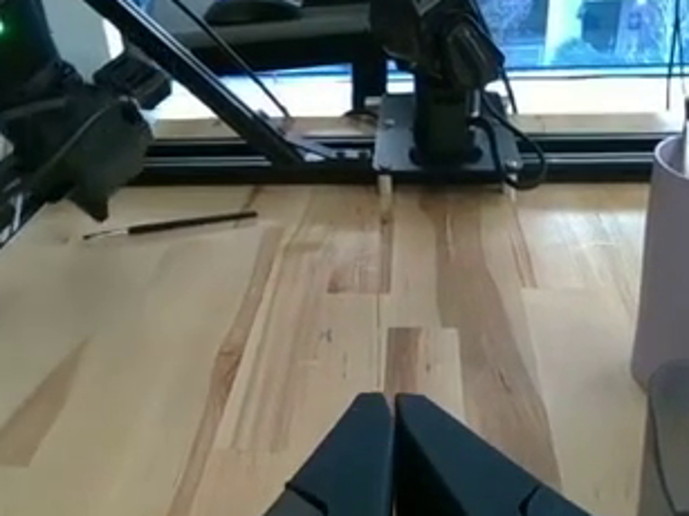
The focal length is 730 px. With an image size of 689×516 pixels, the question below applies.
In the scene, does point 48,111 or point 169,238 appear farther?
point 169,238

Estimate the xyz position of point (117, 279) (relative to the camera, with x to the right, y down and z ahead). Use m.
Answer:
(-0.166, 0.016, 0.530)

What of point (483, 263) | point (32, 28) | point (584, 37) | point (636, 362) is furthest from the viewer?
point (584, 37)

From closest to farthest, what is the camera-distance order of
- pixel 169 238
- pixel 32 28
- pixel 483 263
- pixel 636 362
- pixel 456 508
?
pixel 456 508 < pixel 636 362 < pixel 32 28 < pixel 483 263 < pixel 169 238

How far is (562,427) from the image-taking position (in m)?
0.379

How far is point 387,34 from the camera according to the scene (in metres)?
0.592

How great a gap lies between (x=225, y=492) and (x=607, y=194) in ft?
1.381

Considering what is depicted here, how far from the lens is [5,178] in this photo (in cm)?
48.6

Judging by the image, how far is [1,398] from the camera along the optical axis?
41.7 centimetres

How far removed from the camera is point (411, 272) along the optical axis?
0.522 meters

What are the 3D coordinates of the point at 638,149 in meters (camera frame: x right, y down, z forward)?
(0.267, -0.098, 0.673)

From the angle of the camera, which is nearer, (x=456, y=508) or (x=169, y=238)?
(x=456, y=508)

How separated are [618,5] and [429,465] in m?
3.572

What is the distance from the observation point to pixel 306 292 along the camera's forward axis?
0.504m

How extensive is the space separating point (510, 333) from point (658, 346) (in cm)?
9.3

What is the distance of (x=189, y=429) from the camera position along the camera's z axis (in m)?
0.388

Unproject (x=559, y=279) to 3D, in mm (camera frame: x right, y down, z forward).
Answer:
(148, 15, 505)

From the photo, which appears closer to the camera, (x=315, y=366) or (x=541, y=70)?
(x=315, y=366)

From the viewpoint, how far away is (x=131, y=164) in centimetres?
50.3

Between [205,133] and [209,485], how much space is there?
1.557ft

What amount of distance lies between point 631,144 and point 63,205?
1.696 feet

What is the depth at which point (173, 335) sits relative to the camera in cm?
46.5

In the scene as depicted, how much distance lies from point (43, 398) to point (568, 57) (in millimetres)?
3328
